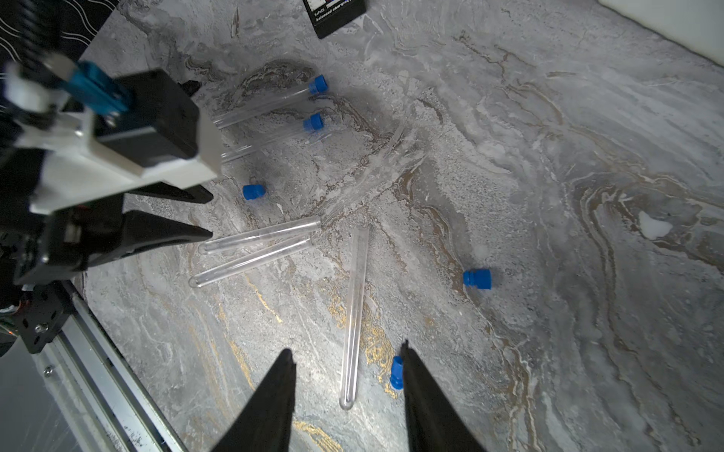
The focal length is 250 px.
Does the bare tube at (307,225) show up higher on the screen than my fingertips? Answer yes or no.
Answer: yes
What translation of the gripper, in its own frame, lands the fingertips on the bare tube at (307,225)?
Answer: 48 millimeters to the left, 37 millimeters down, 179 millimeters forward
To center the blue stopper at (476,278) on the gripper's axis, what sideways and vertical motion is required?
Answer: 104 millimeters to the right, 48 millimeters down
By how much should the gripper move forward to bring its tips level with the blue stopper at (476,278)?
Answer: approximately 109 millimeters
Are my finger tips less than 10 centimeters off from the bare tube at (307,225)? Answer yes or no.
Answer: no
